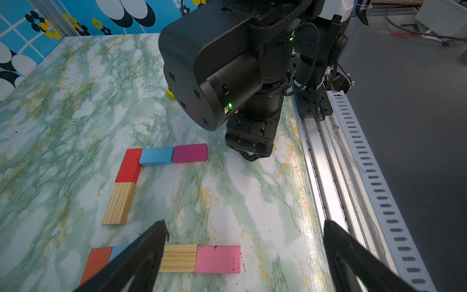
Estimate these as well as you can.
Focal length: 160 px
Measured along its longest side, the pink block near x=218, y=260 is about 2.4 inches.
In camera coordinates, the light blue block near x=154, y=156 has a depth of 11.8 inches.
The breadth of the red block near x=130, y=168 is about 1.4 inches.
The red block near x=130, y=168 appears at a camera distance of 11.4 inches.
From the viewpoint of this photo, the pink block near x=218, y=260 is 8.7 inches away.
